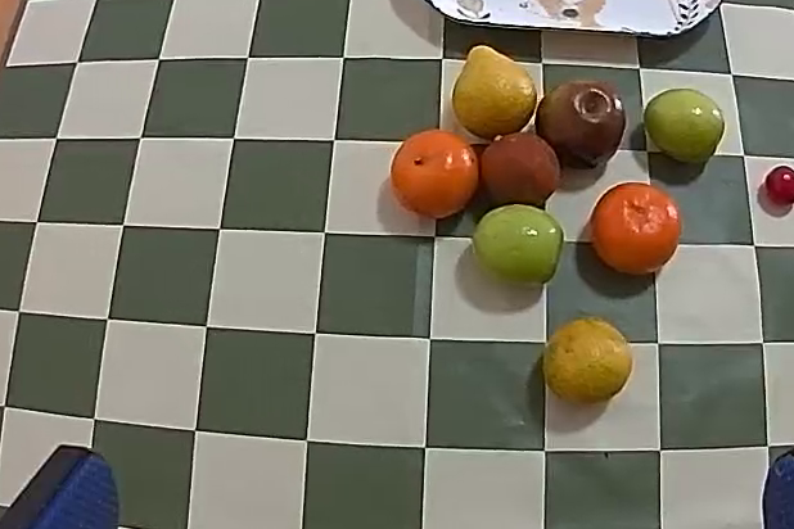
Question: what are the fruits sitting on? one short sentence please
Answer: the fruits are sitting on a green and white checked surface.

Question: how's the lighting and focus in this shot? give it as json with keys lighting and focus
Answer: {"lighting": "bright enough, with soft shadows", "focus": "slightly soft"}

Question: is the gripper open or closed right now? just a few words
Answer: open, fingers wide apart

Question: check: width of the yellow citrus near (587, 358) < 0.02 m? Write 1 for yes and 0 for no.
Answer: 0

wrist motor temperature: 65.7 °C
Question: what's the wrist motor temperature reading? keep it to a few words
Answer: 65.7 °C

